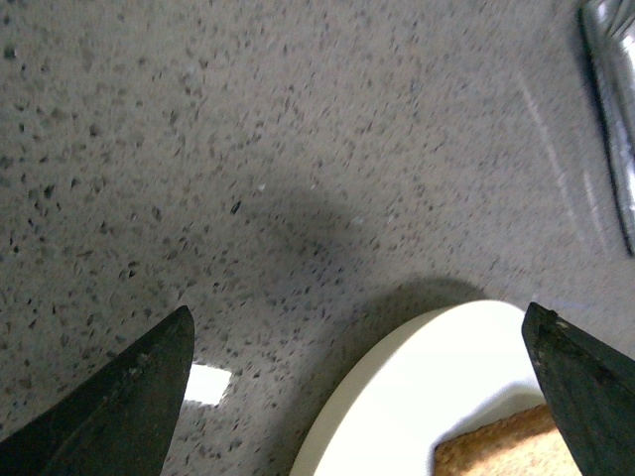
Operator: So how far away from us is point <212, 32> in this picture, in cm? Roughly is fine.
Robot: 12 cm
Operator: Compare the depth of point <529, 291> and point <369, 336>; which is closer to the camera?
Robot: point <369, 336>
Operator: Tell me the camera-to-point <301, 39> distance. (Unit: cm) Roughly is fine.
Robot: 13 cm
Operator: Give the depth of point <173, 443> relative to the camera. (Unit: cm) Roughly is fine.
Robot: 11 cm
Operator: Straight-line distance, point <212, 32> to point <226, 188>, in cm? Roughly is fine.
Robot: 5 cm
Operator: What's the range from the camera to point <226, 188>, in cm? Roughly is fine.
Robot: 12 cm
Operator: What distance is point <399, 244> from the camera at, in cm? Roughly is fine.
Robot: 16 cm
